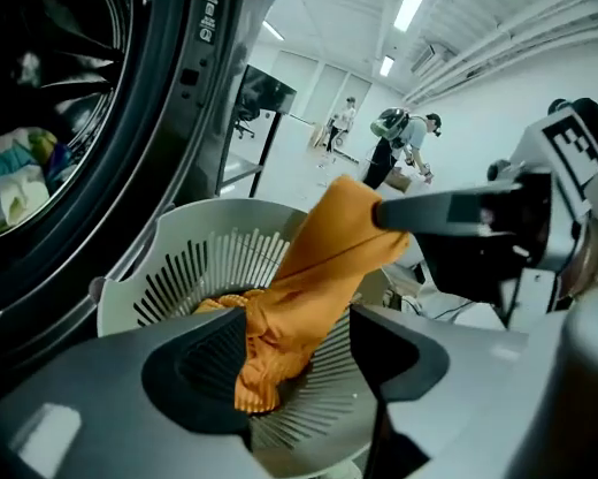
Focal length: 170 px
**Question:** What distance separates pixel (197, 286) from the camera?
Options: 323mm | 154mm
**Answer:** 323mm

**Question:** Based on this photo, what's the distance between pixel (444, 97) and pixel (269, 99)?
Options: 3760mm | 9457mm | 5964mm | 14998mm
**Answer:** 3760mm

**Question:** Find the distance between pixel (257, 214) and the camera.
Options: 561mm | 294mm
**Answer:** 294mm

**Question:** how far away is pixel (284, 191) from the camera in this shot
Options: 1702mm | 977mm
**Answer:** 1702mm

**Question:** is pixel (444, 97) closer than 1100mm to the camera
Options: Yes | No
**Answer:** No

**Question:** Estimate the distance between the camera and pixel (274, 179).
Options: 2959mm | 4780mm | 7723mm | 1831mm
**Answer:** 1831mm

